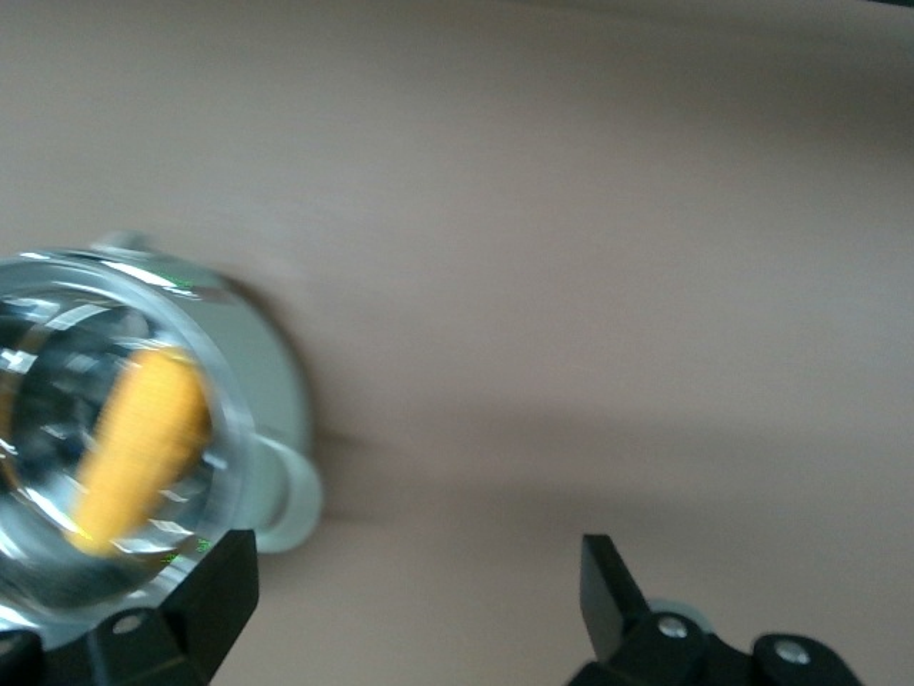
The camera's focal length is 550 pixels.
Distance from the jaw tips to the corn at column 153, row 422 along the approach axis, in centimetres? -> approximately 21.9 centimetres
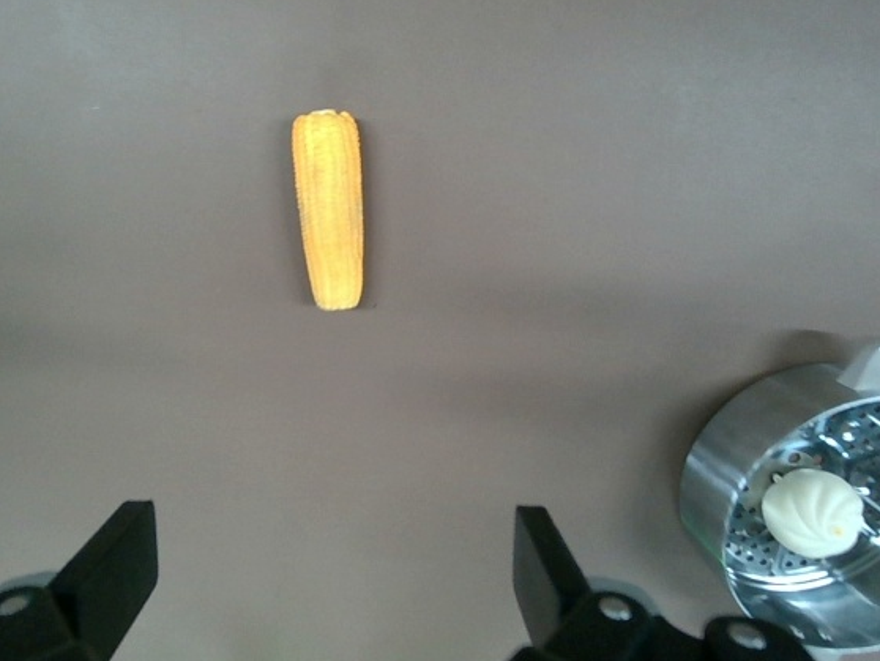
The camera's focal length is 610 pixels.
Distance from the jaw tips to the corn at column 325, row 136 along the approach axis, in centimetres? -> approximately 29.9 centimetres
